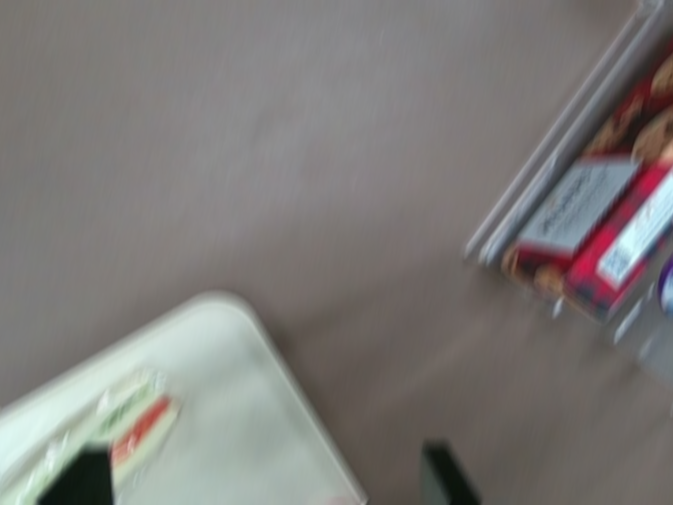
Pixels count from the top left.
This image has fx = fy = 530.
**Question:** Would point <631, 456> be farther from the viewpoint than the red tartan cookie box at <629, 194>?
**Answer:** Yes

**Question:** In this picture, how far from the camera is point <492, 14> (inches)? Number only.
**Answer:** 16.2

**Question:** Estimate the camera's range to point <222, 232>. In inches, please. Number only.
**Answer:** 15.6

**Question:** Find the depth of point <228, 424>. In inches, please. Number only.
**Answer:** 16.0

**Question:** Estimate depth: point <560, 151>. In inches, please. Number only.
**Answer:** 16.8

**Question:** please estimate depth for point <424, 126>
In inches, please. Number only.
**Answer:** 16.2

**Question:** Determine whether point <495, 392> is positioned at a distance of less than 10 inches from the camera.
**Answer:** No

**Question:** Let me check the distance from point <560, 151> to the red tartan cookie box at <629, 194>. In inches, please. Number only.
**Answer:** 4.5

